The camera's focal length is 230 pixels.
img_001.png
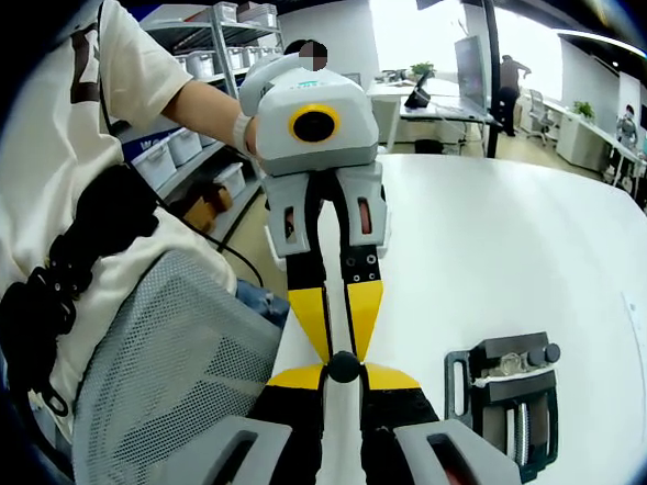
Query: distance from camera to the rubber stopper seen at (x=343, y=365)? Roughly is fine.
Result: It's 11 cm away.
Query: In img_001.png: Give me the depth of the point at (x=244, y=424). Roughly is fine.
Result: I'd say 5 cm.
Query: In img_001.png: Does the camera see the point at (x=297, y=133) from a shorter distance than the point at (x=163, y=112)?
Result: yes
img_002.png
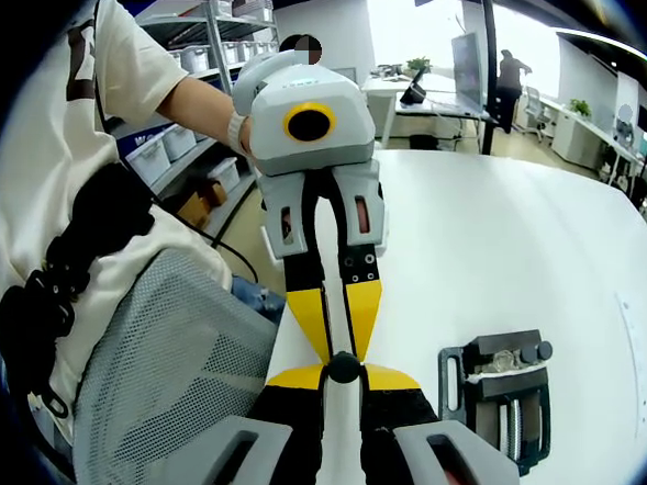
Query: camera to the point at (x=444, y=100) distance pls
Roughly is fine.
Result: I'd estimate 58 cm.
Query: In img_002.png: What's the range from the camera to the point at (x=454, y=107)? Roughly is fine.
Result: Estimated at 51 cm.
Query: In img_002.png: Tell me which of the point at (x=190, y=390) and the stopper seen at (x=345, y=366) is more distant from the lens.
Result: The point at (x=190, y=390) sits farther back.
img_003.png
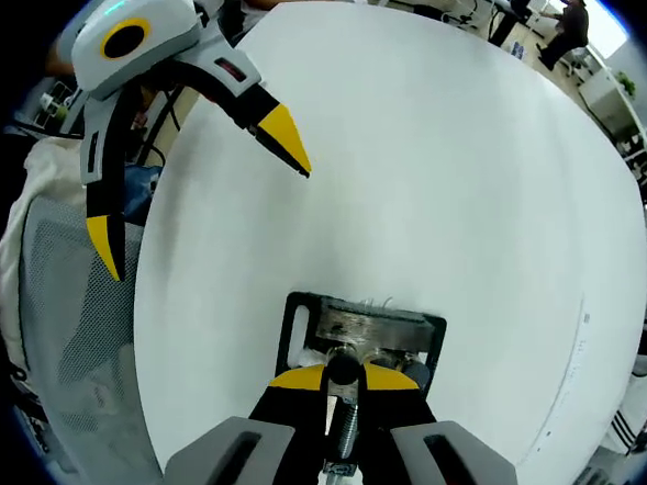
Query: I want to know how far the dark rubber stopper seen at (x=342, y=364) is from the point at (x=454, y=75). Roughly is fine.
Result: roughly 36 cm
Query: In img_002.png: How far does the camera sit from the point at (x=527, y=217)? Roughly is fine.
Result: About 31 cm.
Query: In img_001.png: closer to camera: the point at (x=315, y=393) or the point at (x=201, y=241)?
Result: The point at (x=315, y=393) is closer to the camera.
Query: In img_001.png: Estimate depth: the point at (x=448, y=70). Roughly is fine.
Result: Close to 252 cm.
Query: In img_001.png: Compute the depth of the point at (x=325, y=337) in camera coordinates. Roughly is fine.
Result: Roughly 12 cm.
